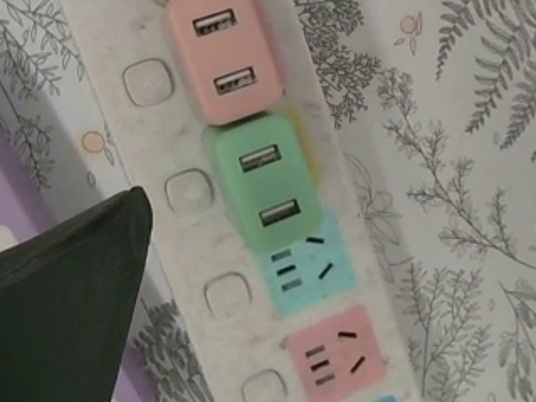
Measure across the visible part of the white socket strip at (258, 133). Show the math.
Actual size ≈ 7.6 cm
Opposite edges: (132, 180), (328, 108)
Size in the image = √((328 − 132)² + (180 − 108)²) = 209 px
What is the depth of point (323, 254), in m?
0.26
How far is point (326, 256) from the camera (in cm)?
25.8
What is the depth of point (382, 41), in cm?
29.0
